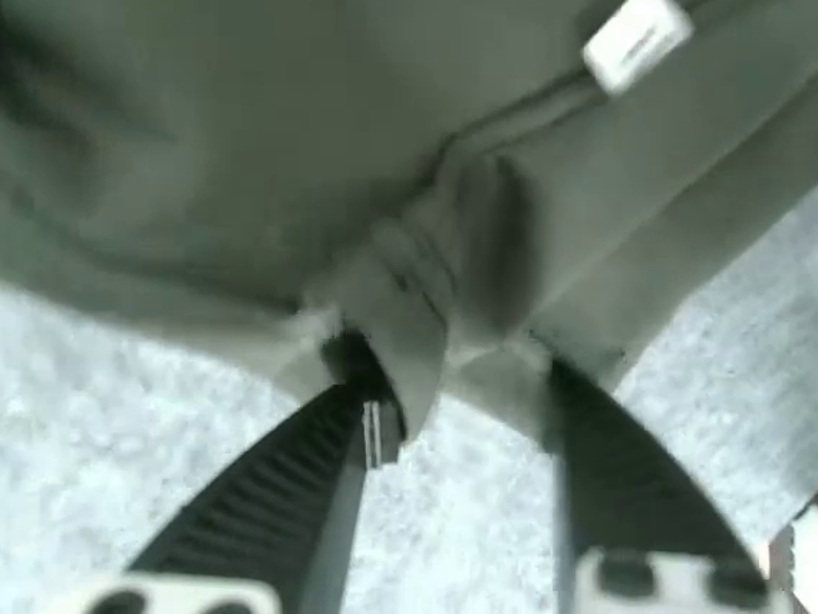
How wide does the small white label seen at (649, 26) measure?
1.1 centimetres

